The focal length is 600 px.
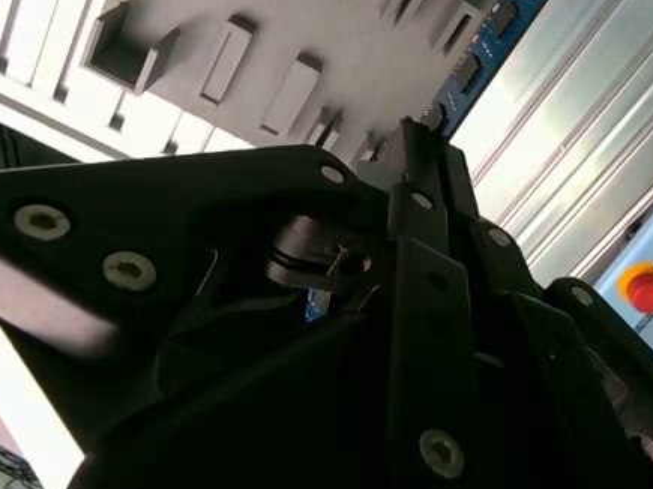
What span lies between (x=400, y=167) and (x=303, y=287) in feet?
0.157

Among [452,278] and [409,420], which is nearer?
[409,420]

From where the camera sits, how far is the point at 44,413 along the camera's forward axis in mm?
70

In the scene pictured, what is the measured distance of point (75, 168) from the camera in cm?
8.6

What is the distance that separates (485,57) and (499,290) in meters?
0.077

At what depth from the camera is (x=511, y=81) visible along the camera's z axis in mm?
380

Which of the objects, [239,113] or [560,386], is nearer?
[560,386]

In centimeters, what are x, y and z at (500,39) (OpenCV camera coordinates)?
(4.7, -5.5, 15.3)

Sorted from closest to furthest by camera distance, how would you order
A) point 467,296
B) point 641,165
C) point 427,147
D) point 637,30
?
1. point 467,296
2. point 427,147
3. point 637,30
4. point 641,165

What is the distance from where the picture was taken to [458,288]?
0.095 meters

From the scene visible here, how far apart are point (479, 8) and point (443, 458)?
337 mm

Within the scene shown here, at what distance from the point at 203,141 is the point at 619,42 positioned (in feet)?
0.947

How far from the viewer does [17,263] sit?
0.232 ft

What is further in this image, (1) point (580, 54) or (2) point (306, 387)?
(1) point (580, 54)

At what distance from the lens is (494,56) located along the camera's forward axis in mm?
153

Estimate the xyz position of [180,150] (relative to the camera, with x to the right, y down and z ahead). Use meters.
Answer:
(-0.103, -0.068, 0.433)

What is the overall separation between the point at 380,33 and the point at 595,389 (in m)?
0.319

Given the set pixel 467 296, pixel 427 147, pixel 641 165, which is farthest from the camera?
pixel 641 165

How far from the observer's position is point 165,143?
43.0 cm

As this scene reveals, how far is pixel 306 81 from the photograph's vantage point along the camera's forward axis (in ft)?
1.237

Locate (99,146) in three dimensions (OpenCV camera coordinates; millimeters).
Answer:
(-161, -71, 437)

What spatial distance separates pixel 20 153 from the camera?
138.8 centimetres

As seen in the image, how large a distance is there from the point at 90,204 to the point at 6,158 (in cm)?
135.4
